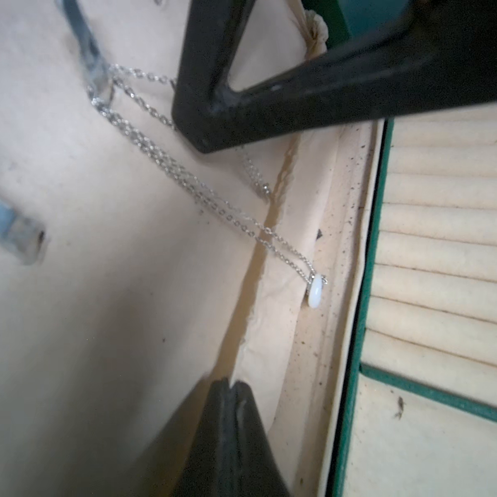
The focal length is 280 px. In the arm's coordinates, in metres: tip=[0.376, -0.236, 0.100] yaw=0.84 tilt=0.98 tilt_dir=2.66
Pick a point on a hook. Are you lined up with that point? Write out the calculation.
Hook: at (96, 82)
Going straight down, the gripper lands at: (267, 397)
Gap right in the picture ≈ -0.012 m
Gap up in the picture ≈ 0.069 m
Picture right, in the arm's axes = (cos(yaw), sin(yaw)) = (cos(0.84), sin(0.84)) = (0.667, 0.745)
Picture up, in the arm's axes = (-sin(yaw), cos(yaw)) = (-0.745, 0.667)
Move = gap right · picture right + gap up · picture up = -0.012 · (0.667, 0.745) + 0.069 · (-0.745, 0.667) = (-0.059, 0.037) m
Goal = tip + move = (0.376, -0.236) + (-0.059, 0.037) = (0.317, -0.199) m
Distance to move = √((-0.059)² + 0.037²) = 0.070 m
Lined up (within 0.02 m)? 0.070 ≥ 0.02, so no
